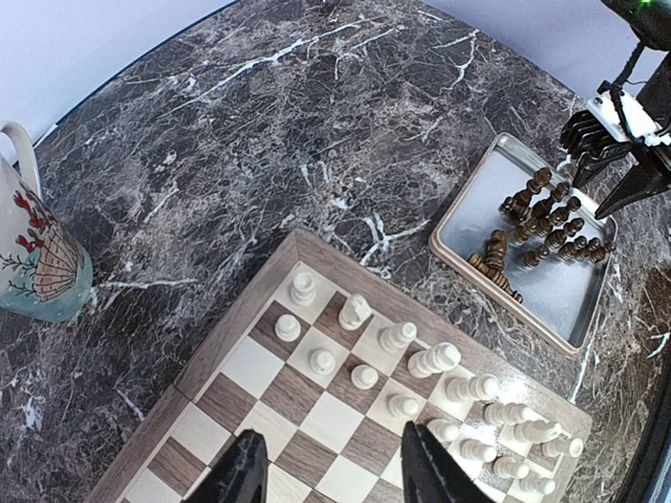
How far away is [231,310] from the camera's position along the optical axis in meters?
0.23

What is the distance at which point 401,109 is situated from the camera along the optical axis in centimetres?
34.9

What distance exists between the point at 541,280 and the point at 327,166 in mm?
219

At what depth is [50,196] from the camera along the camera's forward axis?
28.6cm

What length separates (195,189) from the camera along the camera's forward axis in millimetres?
296

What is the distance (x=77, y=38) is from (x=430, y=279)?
462 millimetres

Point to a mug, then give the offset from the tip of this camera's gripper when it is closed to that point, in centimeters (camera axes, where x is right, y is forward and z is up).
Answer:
(37, 262), offset (-18.7, 8.6, 4.8)

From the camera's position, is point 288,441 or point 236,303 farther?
point 236,303

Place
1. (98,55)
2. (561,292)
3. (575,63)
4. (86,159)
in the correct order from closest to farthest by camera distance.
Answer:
(561,292) < (86,159) < (98,55) < (575,63)

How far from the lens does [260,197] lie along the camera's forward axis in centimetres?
29.7

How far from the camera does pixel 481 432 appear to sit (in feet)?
0.69

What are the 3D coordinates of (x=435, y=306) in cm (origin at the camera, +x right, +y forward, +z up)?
(8.5, 26.9, -4.2)

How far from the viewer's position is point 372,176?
1.023 feet

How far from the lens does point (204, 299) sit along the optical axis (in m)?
0.26

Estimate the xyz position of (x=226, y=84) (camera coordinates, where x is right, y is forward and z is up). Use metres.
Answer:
(-0.108, 0.350, 0.182)

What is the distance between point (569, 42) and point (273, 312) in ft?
1.91

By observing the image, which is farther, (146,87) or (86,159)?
(146,87)

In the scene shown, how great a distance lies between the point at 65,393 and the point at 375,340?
0.25 meters
